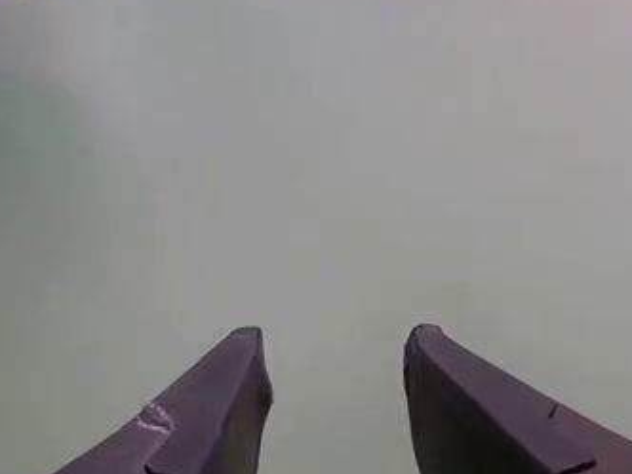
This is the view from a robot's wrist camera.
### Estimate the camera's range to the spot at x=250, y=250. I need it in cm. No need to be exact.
38cm

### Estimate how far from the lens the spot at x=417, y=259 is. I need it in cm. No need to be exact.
37cm

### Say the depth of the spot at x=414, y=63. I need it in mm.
411mm

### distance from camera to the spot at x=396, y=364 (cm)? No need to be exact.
36cm

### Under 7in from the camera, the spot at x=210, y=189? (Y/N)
N

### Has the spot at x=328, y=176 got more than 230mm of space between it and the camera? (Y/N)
Y

